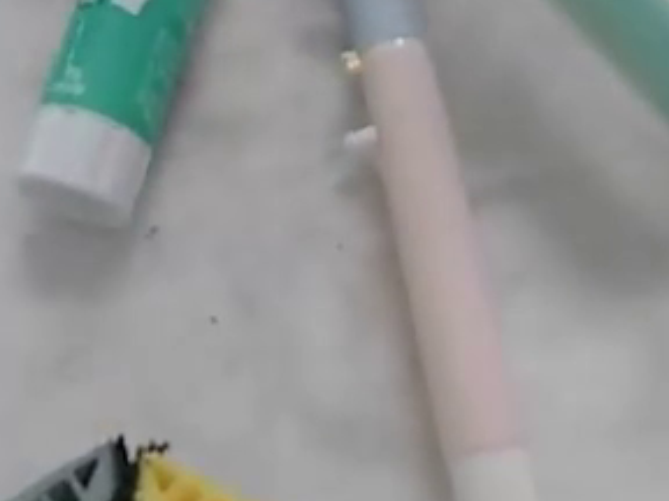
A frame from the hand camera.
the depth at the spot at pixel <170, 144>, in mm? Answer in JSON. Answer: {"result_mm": 178}
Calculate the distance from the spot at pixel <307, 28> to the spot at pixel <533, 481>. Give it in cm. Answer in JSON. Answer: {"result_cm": 8.5}
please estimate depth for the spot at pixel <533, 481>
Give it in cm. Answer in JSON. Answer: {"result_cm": 15.9}
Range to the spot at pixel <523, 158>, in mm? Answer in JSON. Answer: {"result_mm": 177}
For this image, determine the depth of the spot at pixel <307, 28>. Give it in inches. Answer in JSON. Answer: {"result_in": 7.3}
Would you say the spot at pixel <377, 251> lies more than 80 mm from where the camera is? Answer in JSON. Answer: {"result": true}
